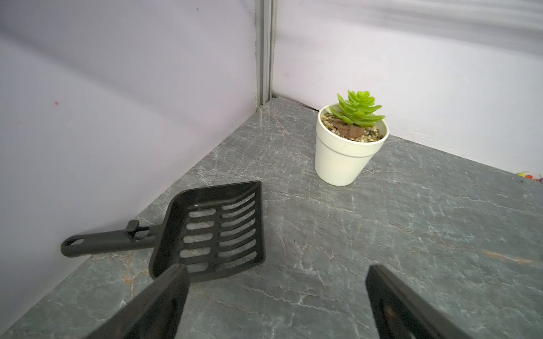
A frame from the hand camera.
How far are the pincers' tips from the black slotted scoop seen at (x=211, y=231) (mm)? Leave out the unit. 159
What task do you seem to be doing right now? Possibly reaching for the scoop or plant
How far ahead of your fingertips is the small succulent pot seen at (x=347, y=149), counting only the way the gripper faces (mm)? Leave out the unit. 163
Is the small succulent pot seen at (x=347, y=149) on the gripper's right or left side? right
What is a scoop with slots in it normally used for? It is normally used for sifting, such as lifting clumps out of cat litter while the loose grains fall through.
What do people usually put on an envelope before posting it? A stamp and an address
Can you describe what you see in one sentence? A black slotted scoop and a small green succulent in a white pot sit on a grey marbled surface in the corner between two pale walls, with the two dark fingers of my gripper at the bottom edge.
